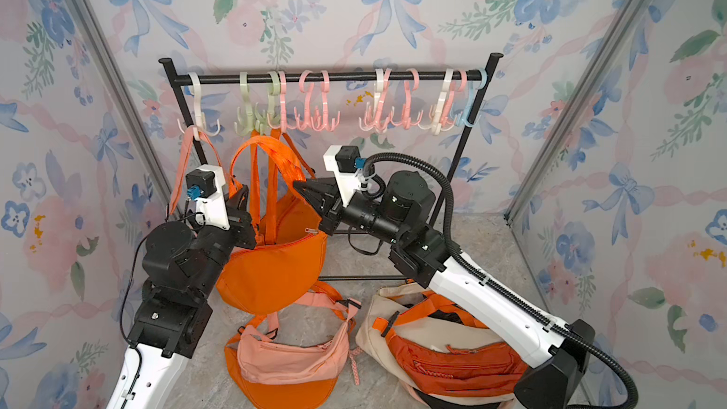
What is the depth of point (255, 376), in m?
0.798
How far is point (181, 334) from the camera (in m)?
0.439
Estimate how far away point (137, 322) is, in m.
0.449
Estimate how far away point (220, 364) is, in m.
0.899
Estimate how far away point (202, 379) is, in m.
0.877
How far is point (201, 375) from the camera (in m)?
0.884
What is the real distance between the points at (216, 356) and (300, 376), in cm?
26.5
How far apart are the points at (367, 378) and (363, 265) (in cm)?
35.5
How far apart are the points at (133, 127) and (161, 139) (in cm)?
8.3
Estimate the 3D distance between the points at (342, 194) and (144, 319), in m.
0.329
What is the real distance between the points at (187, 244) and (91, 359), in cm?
60.3
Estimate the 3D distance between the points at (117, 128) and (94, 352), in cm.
57.5
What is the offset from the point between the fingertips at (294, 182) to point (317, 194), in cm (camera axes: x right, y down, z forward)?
4.1, 2.0, 1.1
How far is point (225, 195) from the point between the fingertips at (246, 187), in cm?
4.9
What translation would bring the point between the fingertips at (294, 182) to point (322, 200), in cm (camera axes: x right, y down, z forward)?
4.9, 3.6, -3.1
